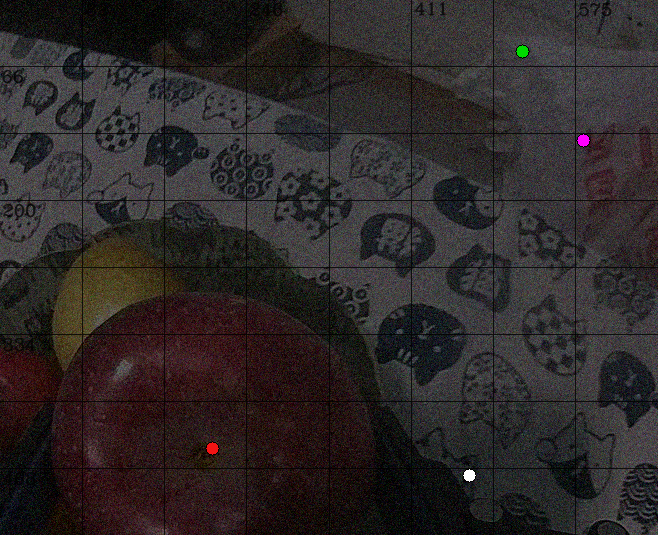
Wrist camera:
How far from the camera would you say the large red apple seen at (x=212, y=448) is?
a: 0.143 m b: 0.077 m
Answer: b
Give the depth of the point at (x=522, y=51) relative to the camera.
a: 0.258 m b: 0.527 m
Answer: b
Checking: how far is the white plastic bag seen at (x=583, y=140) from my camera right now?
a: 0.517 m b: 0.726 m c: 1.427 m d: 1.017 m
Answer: a
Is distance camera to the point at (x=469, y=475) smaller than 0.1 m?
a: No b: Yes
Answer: a
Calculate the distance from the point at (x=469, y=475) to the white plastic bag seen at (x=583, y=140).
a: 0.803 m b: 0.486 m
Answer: b
